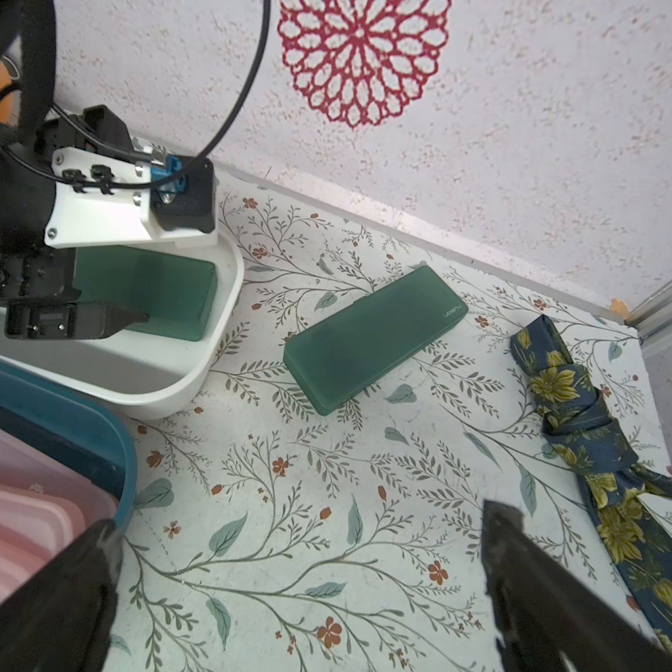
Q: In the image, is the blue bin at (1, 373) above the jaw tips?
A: Yes
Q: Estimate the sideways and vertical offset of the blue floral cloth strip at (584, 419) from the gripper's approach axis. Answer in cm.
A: Right by 24.6 cm, down by 12.5 cm
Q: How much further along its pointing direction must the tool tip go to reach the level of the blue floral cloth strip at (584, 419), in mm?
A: About 201 mm
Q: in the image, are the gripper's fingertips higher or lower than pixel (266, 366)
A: Lower
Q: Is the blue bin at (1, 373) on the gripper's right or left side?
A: Left
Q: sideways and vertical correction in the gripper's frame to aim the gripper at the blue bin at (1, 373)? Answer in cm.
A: Left by 19.2 cm, down by 4.2 cm
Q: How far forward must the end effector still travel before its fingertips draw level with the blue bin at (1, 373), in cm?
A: About 13.7 cm
